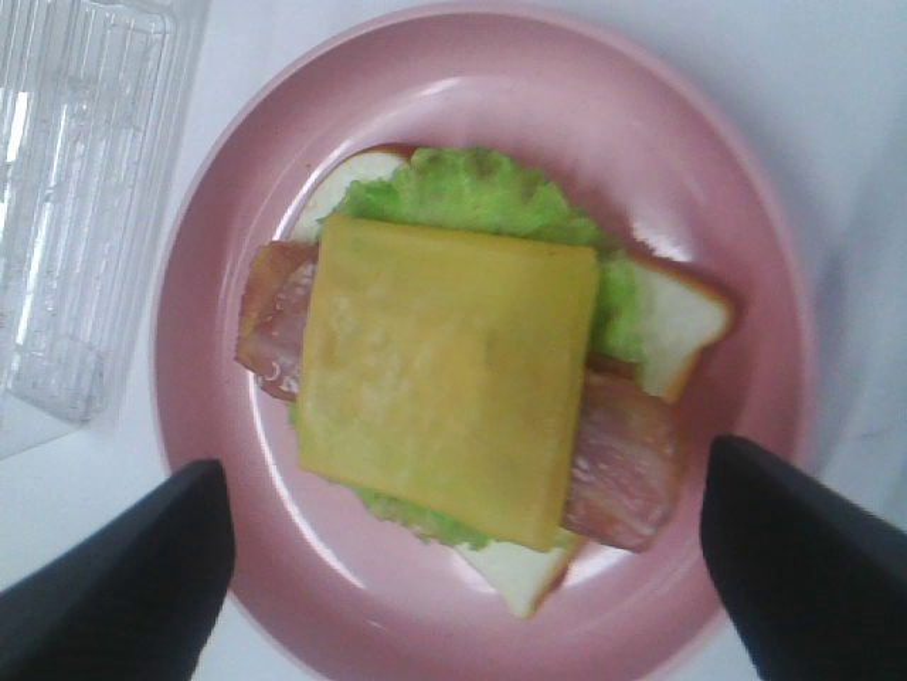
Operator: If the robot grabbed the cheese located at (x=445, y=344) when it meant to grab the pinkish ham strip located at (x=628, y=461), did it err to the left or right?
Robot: Left.
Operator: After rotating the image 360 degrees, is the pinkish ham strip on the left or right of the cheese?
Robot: Right.
